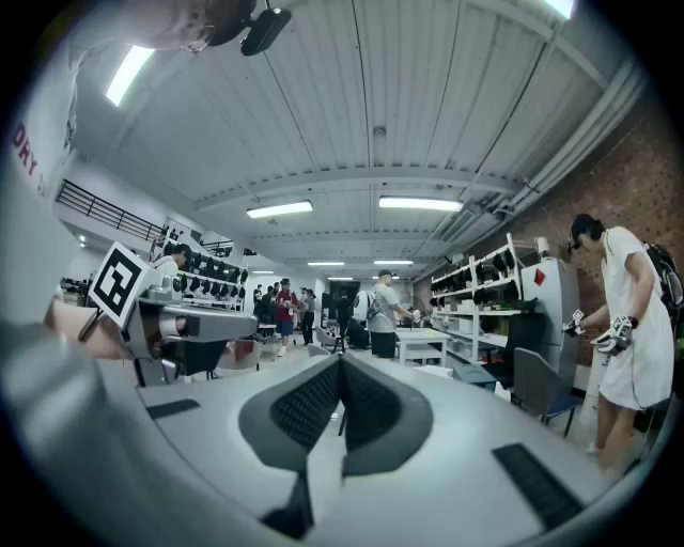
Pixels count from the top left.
- Identify the one closer to the camera: the spot at pixel (252,183) or the spot at pixel (322,227).
= spot at pixel (252,183)
- By what amount is the spot at pixel (283,262) deeper than the spot at pixel (357,153) (feet)?
= 10
- How far off is the spot at pixel (283,262) from the spot at pixel (219,202) (feet)?
= 9
- Camera distance of the spot at pixel (473,314) (feet)?
= 7
- Where along the depth axis is the spot at pixel (219,202), counting from the camera (feet)?
= 7
- Looking at this photo, what's the depth of the spot at pixel (422,261) (feet)?
= 15
